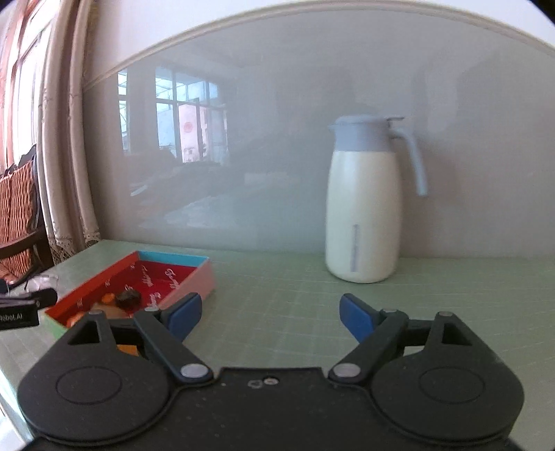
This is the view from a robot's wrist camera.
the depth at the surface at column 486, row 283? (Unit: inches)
13.4
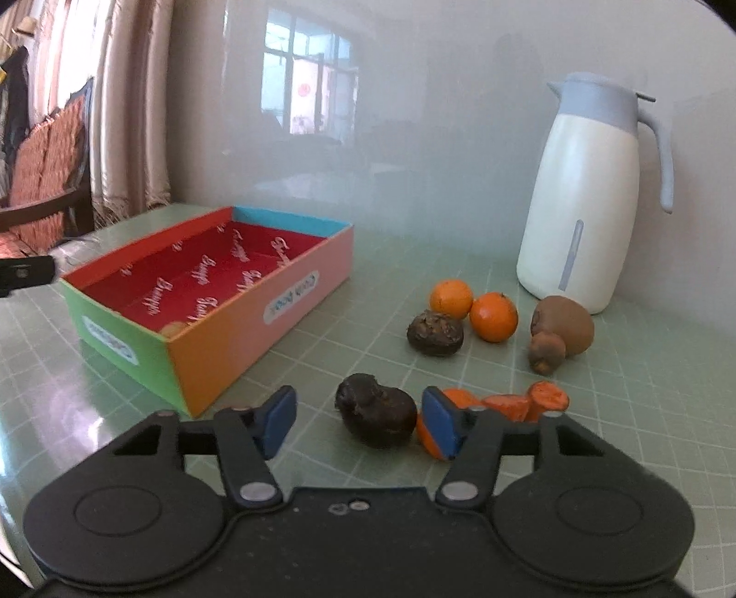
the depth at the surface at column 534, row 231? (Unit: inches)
13.5
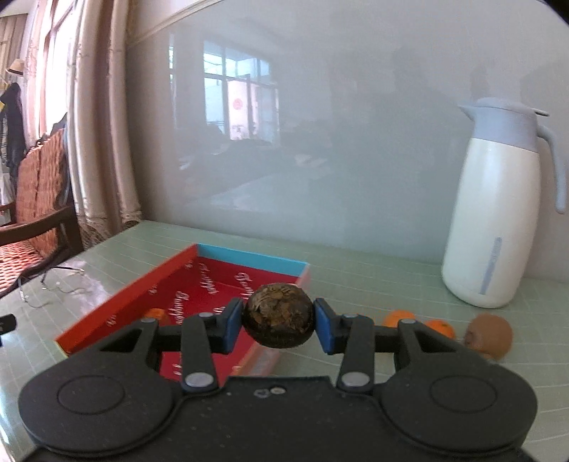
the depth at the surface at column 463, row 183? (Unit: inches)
10.9
